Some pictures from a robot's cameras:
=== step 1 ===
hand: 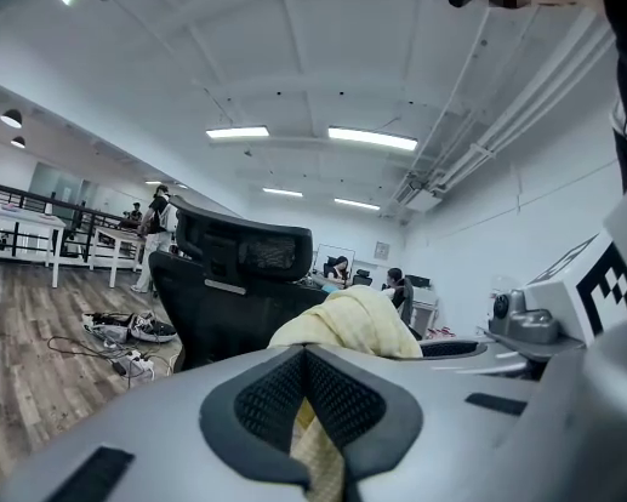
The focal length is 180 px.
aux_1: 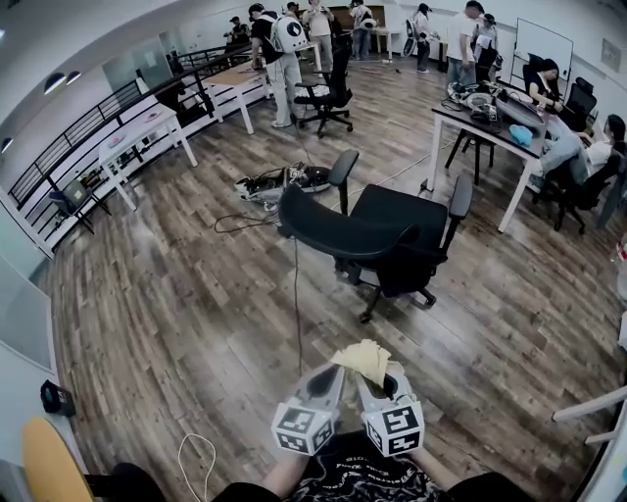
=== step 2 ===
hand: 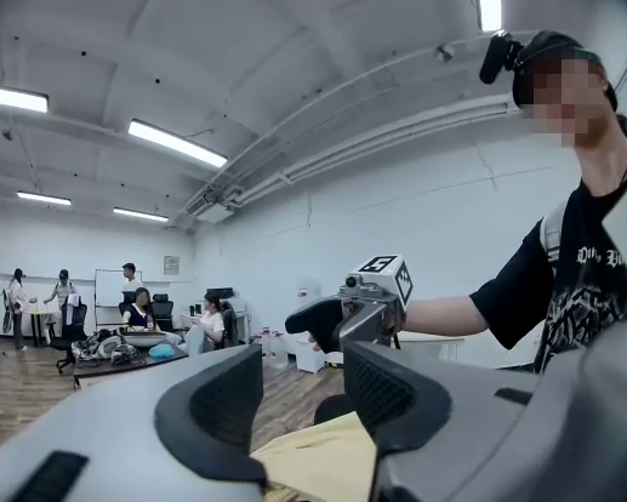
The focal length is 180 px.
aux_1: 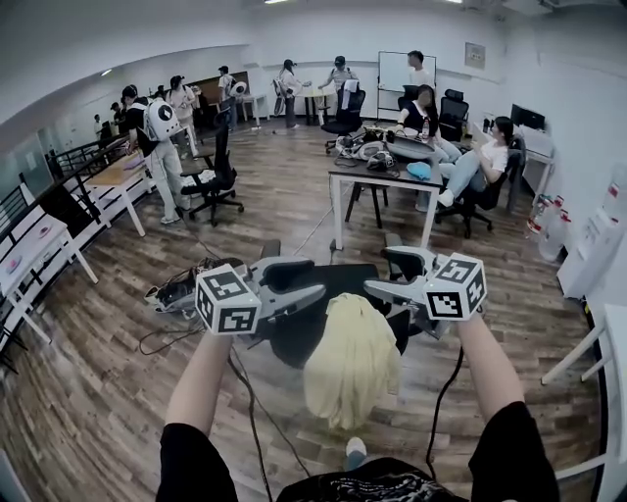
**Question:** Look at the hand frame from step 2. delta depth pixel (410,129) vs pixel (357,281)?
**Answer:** Approximately 1.4m.

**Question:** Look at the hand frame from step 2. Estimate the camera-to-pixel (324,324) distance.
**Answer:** It's roughly 0.3m from the lens.

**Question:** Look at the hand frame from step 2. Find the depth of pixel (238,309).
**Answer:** About 3.3m.

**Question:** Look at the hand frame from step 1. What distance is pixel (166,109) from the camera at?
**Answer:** About 2.5m.

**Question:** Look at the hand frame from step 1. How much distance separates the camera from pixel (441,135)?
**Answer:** 2.4m from the camera.

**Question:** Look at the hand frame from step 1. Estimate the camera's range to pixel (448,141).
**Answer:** About 2.5m.

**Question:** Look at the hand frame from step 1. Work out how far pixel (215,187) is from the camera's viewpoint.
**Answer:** That's 4.7m.

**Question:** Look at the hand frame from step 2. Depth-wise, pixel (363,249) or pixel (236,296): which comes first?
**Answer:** Pixel (363,249), by the look of it.

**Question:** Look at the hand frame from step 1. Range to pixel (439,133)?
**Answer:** Pixel (439,133) sits about 2.4m away.

